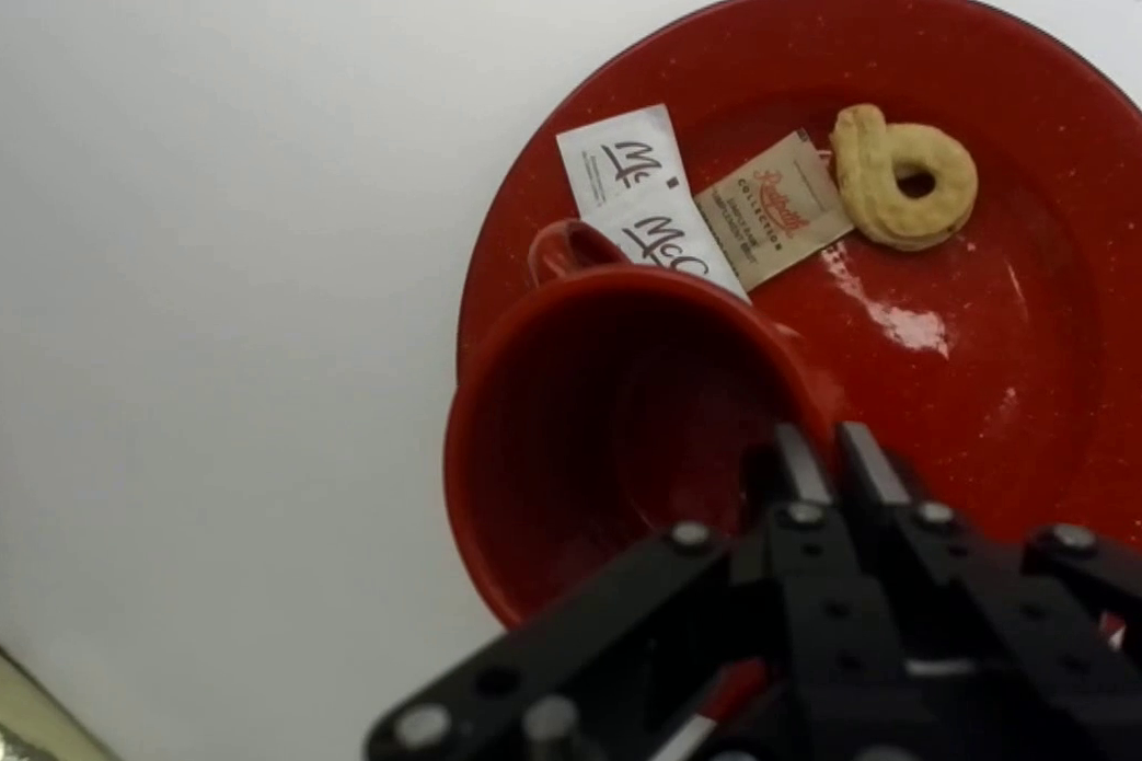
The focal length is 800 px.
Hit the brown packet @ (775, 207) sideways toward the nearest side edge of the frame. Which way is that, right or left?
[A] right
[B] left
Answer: A
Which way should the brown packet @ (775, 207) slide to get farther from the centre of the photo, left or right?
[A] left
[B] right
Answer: B
